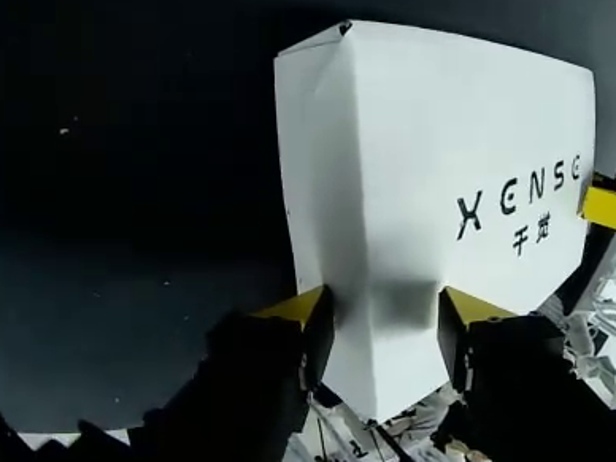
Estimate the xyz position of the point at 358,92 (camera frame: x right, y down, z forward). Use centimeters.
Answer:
(1.1, -3.2, 7.3)

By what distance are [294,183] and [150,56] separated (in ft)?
0.206

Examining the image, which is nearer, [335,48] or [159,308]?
[335,48]

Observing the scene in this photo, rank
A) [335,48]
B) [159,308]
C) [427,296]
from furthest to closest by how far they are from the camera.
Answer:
[159,308], [427,296], [335,48]

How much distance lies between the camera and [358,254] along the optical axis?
0.298 ft

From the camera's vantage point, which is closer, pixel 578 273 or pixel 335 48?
pixel 335 48

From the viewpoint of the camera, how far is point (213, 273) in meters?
0.140

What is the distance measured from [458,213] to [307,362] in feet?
0.209

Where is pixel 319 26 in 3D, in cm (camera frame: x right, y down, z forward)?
(0.1, -7.1, 10.2)

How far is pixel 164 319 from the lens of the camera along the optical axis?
0.464 ft

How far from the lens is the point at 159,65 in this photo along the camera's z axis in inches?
3.49

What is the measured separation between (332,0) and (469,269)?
108mm

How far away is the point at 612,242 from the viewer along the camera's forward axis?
87.2cm

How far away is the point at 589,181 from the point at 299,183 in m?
0.192

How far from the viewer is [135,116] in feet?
0.309

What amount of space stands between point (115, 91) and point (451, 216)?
0.372 ft

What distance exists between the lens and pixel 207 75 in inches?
3.81

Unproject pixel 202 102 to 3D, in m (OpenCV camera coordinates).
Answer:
(-0.036, -0.040, 0.101)

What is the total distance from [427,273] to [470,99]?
56mm

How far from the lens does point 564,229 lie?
0.155 m

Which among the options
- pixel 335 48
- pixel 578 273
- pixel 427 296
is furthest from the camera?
pixel 578 273

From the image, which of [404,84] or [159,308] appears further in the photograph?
[159,308]

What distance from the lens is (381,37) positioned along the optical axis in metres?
0.070
